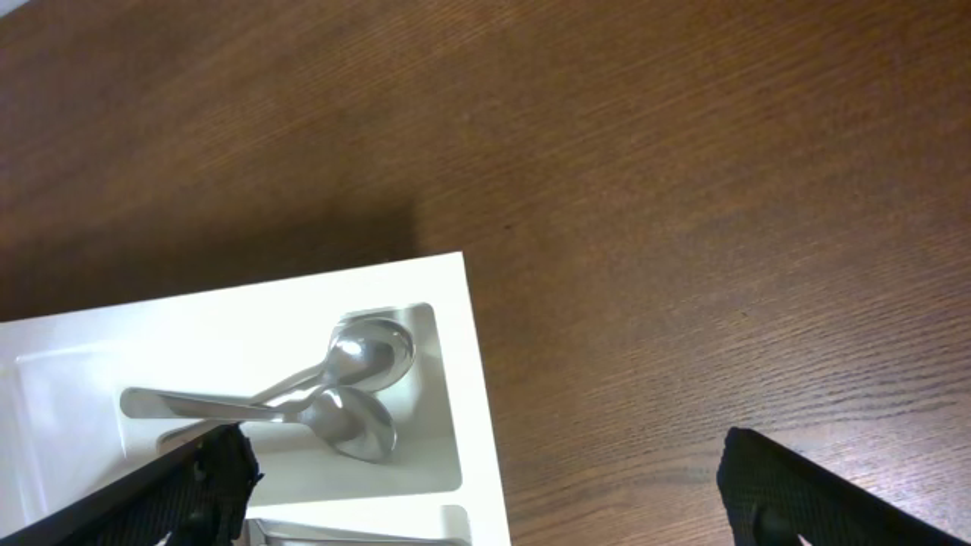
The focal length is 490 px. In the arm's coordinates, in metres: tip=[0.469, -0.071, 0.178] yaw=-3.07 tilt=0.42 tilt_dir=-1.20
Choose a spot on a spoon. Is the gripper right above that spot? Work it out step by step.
Spoon: pixel (345, 416)
Going straight down, the gripper lands at: (525, 325)
Error right in the picture ≈ -0.100 m
Error up in the picture ≈ -0.052 m
Picture right, in the arm's axes = (cos(yaw), sin(yaw)) = (cos(-3.07), sin(-3.07)) = (-0.997, -0.072)
Picture up, in the arm's axes = (-sin(yaw), cos(yaw)) = (0.072, -0.997)
Move = error right * picture right + error up * picture up = -0.100 * (-0.997, -0.072) + (-0.052) * (0.072, -0.997) = (0.096, 0.059) m
Target = tip + move = (0.469, -0.071) + (0.096, 0.059) = (0.565, -0.012) m
Length of the move = sqrt(0.096^2 + 0.059^2) = 0.113 m
Lined up (within 0.02 m)? 0.113 >= 0.02, so no
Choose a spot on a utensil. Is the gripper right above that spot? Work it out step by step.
Utensil: pixel (369, 358)
Going straight down, the gripper lands at: (525, 325)
Error right in the picture ≈ -0.085 m
Error up in the picture ≈ -0.019 m
Picture right, in the arm's axes = (cos(yaw), sin(yaw)) = (cos(-3.07), sin(-3.07)) = (-0.997, -0.072)
Picture up, in the arm's axes = (-sin(yaw), cos(yaw)) = (0.072, -0.997)
Move = error right * picture right + error up * picture up = -0.085 * (-0.997, -0.072) + (-0.019) * (0.072, -0.997) = (0.083, 0.025) m
Target = tip + move = (0.469, -0.071) + (0.083, 0.025) = (0.552, -0.046) m
Length of the move = sqrt(0.083^2 + 0.025^2) = 0.087 m
Lined up (within 0.02 m)? 0.087 >= 0.02, so no
